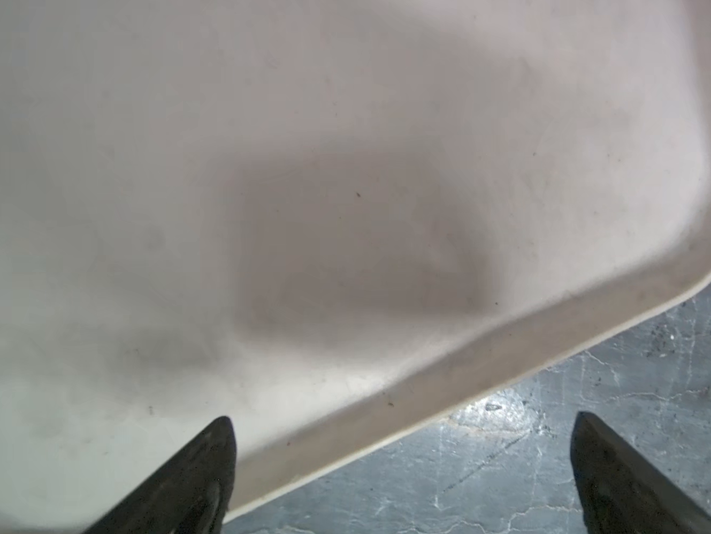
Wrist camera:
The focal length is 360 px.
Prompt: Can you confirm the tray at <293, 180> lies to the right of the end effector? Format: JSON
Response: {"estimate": false}

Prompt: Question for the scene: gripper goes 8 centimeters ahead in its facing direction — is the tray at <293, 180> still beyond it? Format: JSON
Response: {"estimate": false}

